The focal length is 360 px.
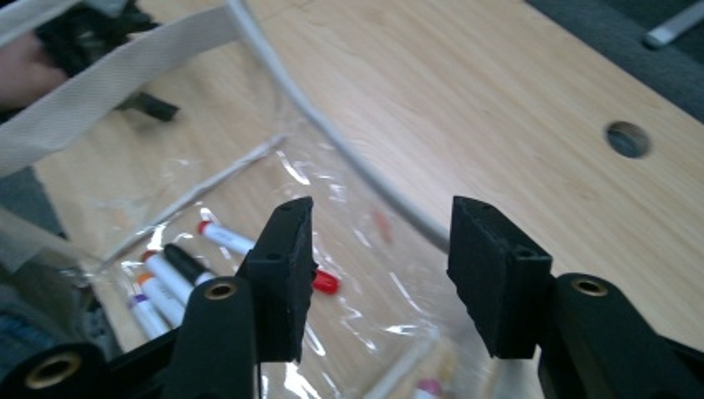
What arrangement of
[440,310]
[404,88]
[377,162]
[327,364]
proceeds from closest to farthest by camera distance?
[327,364], [440,310], [377,162], [404,88]

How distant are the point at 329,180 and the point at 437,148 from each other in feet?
0.389

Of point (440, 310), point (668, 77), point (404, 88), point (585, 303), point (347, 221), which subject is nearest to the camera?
point (585, 303)

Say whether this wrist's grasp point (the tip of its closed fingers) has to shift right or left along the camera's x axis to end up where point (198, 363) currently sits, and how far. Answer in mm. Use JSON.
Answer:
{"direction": "left", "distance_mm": 30}

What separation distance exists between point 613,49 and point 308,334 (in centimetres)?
161.9

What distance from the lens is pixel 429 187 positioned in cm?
35.9

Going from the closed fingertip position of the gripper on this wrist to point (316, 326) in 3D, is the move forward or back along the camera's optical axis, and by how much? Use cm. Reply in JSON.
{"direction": "forward", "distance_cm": 18.7}

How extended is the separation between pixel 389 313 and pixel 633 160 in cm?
30.9

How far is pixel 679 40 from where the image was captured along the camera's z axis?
1375 mm

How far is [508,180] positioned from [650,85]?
133.9cm

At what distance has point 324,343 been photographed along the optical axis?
0.963 feet

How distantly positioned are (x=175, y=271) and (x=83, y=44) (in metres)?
0.222

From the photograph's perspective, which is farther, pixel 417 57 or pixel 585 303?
pixel 417 57

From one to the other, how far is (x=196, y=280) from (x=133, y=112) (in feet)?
0.703

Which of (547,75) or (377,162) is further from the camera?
(547,75)

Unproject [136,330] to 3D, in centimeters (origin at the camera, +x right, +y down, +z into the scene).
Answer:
(-17.6, 10.7, 29.4)

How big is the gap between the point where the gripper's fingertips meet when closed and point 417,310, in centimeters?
21.9

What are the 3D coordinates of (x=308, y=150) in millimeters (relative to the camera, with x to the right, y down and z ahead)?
(-45, -50, 374)

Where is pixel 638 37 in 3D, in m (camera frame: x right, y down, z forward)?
(1.108, -0.625, 1.383)

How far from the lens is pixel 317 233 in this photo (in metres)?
0.335

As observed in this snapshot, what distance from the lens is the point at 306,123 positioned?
388 mm

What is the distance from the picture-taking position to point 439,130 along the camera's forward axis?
0.389 m

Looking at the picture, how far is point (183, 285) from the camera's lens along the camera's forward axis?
0.973 feet

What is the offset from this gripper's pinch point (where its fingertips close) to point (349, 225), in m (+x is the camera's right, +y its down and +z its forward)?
(-0.010, 0.018, 0.227)

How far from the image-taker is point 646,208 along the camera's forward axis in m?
0.355

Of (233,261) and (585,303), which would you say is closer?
(585,303)

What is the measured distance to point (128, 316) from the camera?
0.298 metres
